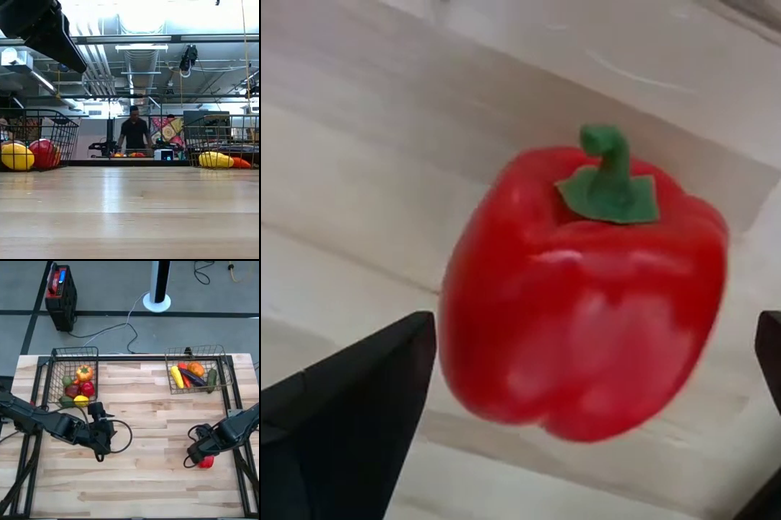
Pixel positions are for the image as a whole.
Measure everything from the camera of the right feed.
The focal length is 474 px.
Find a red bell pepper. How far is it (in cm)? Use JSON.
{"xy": [588, 290], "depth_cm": 10.4}
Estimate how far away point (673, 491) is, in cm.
24.4
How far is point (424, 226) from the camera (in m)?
0.179
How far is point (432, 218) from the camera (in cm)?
17.8
